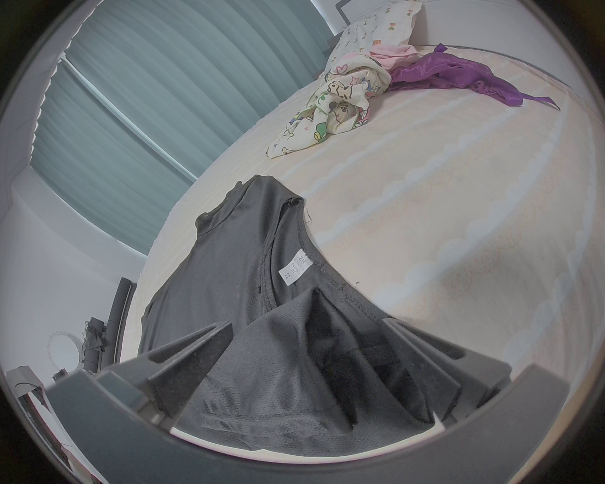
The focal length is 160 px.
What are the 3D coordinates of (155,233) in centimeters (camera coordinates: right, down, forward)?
(-189.1, -10.6, 167.3)

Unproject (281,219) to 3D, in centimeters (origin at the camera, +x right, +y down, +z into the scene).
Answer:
(-2.5, -2.8, 19.5)

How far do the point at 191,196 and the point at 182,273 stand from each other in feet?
2.34

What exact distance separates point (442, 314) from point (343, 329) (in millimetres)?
65

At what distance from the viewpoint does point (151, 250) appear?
95.2 centimetres

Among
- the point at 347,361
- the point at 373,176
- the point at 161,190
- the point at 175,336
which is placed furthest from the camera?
the point at 161,190

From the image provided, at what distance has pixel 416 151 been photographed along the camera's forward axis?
14.2 cm

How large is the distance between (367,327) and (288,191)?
19.0cm

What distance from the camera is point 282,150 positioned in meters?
0.30

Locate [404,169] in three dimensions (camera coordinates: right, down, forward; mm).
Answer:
(105, -75, 142)

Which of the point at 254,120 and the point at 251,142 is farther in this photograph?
the point at 254,120

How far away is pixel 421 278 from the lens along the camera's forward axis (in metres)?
0.09

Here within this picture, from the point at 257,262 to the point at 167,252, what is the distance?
0.59 meters

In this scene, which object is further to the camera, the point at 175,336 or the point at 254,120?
the point at 254,120

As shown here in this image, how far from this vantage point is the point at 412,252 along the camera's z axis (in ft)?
0.34

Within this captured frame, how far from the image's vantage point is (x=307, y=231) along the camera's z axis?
0.565ft

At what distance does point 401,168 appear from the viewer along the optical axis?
14.4 cm

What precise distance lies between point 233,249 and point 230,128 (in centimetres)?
146.2

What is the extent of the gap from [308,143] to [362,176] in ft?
0.51

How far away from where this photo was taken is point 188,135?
1.08m

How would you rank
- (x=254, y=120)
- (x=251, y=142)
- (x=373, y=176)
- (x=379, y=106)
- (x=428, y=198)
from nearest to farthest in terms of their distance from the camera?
(x=428, y=198), (x=373, y=176), (x=379, y=106), (x=251, y=142), (x=254, y=120)

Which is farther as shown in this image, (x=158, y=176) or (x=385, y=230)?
(x=158, y=176)

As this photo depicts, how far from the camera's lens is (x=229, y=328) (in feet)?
0.28
